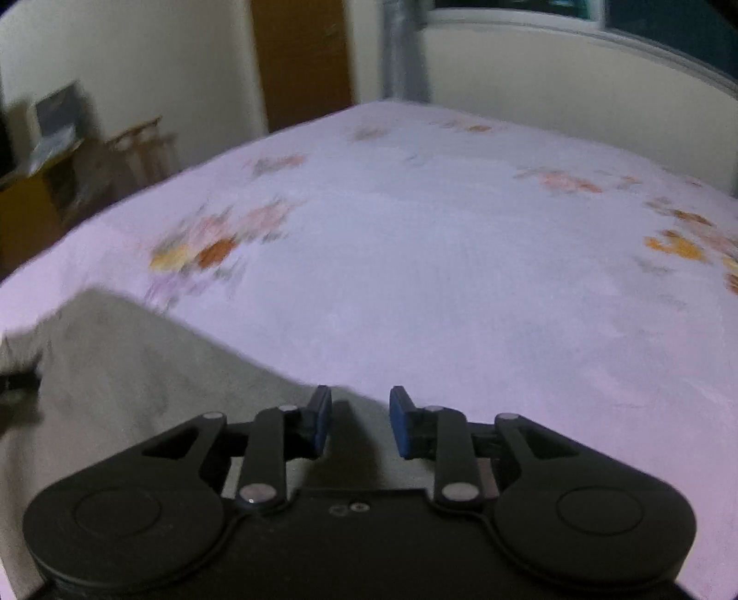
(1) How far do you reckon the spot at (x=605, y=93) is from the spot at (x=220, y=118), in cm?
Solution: 219 centimetres
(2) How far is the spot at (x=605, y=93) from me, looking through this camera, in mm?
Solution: 889 millimetres
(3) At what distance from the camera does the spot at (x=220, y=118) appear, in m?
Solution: 1.85 metres
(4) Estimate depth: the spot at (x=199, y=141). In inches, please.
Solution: 71 inches
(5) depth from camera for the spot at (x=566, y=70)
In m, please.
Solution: 0.94 metres
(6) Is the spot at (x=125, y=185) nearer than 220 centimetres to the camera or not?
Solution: yes
